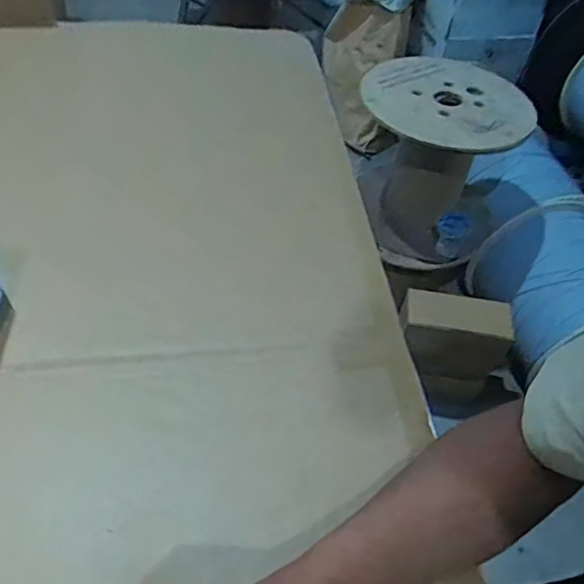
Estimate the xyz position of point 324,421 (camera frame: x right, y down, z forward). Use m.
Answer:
(0.027, 0.108, 0.484)

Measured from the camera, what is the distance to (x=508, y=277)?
145.8 cm

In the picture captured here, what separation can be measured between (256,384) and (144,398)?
9.4 centimetres

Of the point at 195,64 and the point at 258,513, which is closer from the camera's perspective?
the point at 258,513

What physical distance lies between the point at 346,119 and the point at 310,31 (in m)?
0.941

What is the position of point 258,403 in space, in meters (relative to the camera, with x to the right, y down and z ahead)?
(-0.028, 0.094, 0.488)

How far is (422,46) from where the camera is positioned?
1.933 m

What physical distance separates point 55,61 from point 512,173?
3.447ft

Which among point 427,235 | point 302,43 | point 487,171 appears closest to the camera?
point 302,43

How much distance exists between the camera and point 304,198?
0.725 metres

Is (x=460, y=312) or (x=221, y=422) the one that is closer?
(x=221, y=422)

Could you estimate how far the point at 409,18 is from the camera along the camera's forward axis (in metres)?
1.841

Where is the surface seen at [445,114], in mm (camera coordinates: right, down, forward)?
(295, -340, 1110)

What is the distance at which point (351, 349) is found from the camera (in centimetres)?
52.3

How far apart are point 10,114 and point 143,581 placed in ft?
2.024

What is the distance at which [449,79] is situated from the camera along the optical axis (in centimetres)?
123.1

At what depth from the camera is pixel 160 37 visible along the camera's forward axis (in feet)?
3.033

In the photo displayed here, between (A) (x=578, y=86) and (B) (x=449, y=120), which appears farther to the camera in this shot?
(A) (x=578, y=86)

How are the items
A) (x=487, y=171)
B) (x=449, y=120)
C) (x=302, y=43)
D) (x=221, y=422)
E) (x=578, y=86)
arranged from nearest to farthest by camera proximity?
(x=221, y=422) < (x=302, y=43) < (x=449, y=120) < (x=487, y=171) < (x=578, y=86)

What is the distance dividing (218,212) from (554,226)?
920mm

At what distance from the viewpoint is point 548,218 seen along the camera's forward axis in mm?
1348

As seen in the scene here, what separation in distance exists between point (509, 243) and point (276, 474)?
3.575 ft

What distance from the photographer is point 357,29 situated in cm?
186.5
